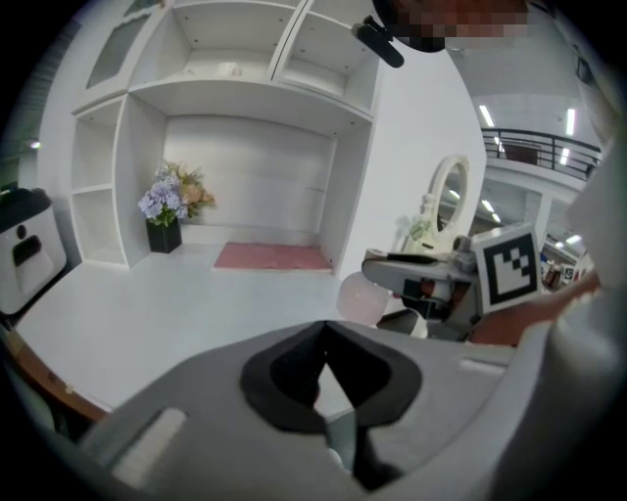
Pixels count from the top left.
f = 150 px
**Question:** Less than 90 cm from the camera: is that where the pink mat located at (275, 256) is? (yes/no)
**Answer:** Yes.

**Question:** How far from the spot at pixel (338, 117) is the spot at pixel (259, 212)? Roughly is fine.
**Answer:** 43 cm or so.

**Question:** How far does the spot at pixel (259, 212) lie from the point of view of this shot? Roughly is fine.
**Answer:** The depth is 55 cm.

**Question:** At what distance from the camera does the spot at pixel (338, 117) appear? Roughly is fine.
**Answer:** It's 34 cm away.

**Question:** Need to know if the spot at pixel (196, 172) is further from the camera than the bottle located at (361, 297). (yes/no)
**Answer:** Yes.

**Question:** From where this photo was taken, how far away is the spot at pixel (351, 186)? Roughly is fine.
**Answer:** That's 43 cm.

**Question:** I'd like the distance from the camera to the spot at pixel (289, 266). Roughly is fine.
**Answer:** It's roughly 47 cm from the lens.

